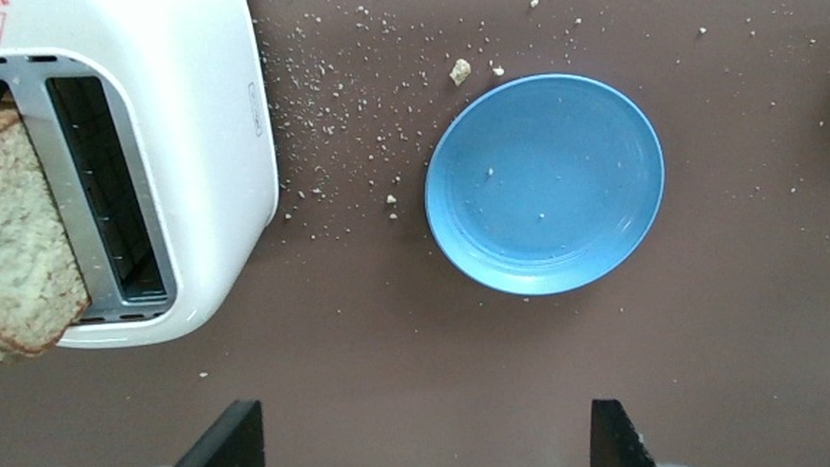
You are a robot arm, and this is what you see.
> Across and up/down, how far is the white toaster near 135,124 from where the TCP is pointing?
Slide 147 mm to the left and 90 mm up.
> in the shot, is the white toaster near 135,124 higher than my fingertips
Yes.
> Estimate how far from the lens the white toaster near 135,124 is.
Approximately 265 mm.
